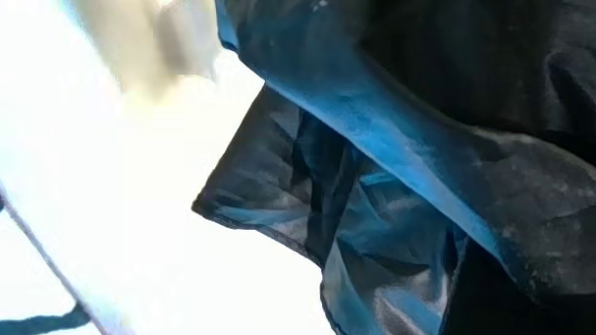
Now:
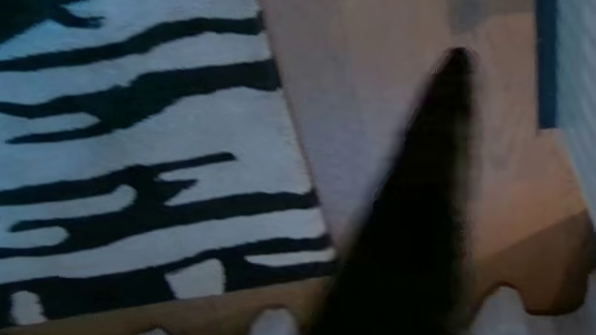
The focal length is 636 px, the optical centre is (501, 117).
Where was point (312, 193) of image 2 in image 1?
[78, 309]
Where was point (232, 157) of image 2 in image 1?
out of view
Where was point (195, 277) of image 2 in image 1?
out of view
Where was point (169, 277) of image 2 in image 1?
out of view
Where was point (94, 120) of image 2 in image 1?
out of view
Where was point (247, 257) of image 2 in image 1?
out of view
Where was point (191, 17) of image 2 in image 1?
out of view
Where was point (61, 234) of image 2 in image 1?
out of view
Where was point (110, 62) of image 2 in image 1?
out of view
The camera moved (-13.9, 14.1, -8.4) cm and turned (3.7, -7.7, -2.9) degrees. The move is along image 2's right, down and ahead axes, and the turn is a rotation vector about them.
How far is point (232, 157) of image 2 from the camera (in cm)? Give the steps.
Same point in image 1: out of view, so can't triangulate
Estimated depth ~ 77.2 cm
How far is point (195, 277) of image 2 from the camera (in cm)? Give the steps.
Same point in image 1: out of view, so can't triangulate
Estimated depth ~ 86.5 cm
